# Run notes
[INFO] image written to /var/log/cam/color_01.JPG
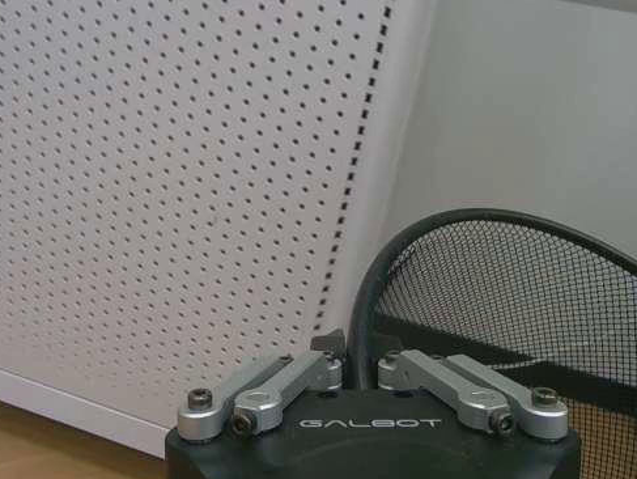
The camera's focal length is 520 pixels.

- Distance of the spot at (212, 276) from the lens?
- about 51.5 cm
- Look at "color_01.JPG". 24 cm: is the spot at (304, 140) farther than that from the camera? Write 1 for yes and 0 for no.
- 1
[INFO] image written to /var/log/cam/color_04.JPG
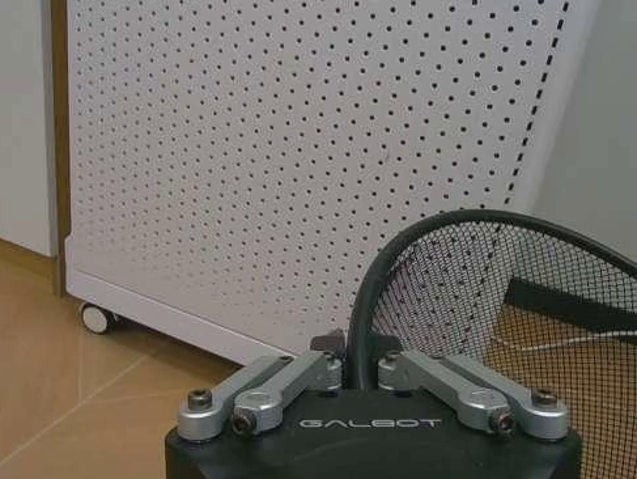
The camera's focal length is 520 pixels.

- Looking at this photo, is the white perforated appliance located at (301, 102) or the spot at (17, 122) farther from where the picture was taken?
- the spot at (17, 122)
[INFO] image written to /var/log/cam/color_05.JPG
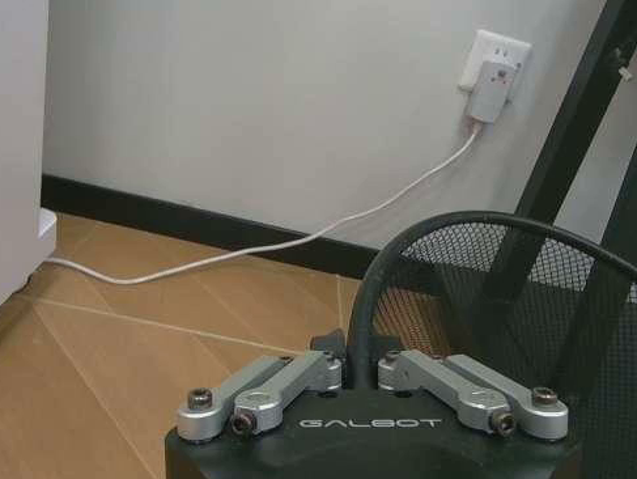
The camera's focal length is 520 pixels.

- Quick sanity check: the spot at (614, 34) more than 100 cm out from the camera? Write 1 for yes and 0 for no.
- 0
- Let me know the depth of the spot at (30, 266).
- about 58.9 cm
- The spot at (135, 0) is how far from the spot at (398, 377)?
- about 71.1 cm
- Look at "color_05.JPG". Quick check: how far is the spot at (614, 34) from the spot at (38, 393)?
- about 75.4 cm
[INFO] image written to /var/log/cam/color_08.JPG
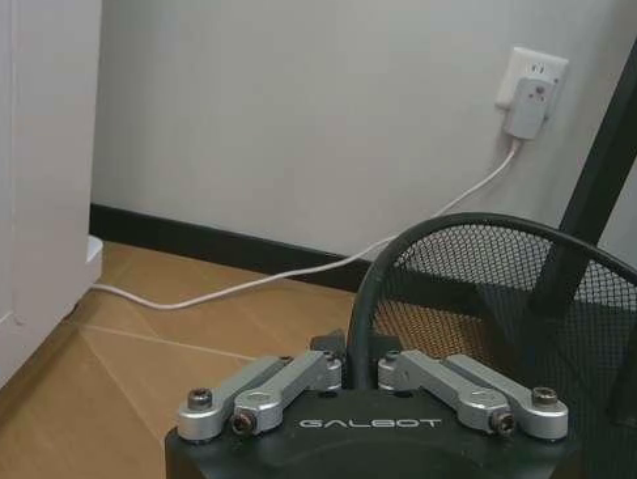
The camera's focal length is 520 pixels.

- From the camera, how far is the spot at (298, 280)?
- about 87.4 cm
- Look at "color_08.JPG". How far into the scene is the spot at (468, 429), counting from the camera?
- about 14.8 cm
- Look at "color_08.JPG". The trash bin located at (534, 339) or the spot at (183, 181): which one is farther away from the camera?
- the spot at (183, 181)
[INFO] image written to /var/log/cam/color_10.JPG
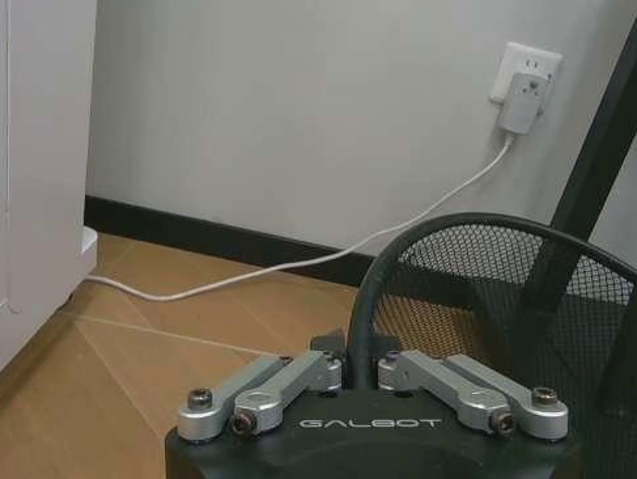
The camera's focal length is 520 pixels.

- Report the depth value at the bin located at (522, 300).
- about 75.6 cm
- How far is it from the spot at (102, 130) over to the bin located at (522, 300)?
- about 69.1 cm
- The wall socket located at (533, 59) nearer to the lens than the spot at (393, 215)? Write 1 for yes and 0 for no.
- 1
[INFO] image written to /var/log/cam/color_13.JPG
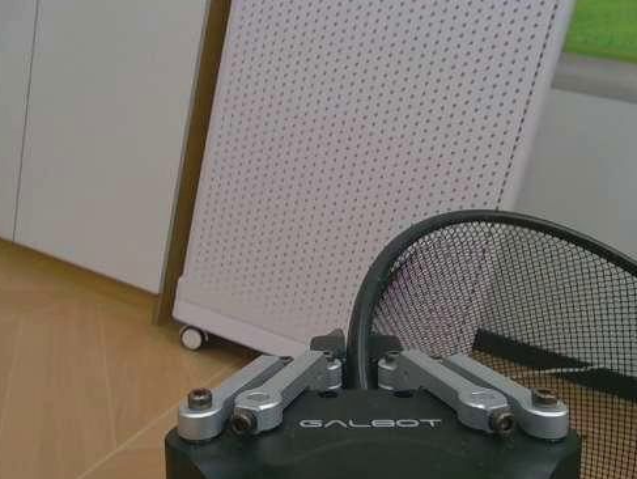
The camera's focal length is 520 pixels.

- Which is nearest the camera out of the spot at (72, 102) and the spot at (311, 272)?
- the spot at (311, 272)
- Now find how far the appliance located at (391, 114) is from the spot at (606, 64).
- about 68.1 cm
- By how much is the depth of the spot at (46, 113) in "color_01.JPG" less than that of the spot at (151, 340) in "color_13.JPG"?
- 54.6 cm
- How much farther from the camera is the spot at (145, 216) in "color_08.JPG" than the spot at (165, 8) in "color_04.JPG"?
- 31.2 cm
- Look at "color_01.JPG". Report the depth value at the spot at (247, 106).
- about 45.9 cm
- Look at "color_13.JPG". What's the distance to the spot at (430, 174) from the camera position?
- about 82.9 cm
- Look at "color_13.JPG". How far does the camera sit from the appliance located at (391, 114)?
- about 83.5 cm
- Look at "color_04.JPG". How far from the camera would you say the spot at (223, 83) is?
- about 53.7 cm
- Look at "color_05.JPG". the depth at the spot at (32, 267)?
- about 59.4 cm
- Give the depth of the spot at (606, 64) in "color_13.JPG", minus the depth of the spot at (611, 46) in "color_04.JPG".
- 34.2 cm
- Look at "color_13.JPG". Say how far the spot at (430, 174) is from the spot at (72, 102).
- about 76.7 cm
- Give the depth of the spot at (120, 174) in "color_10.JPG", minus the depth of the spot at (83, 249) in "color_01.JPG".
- 29.1 cm
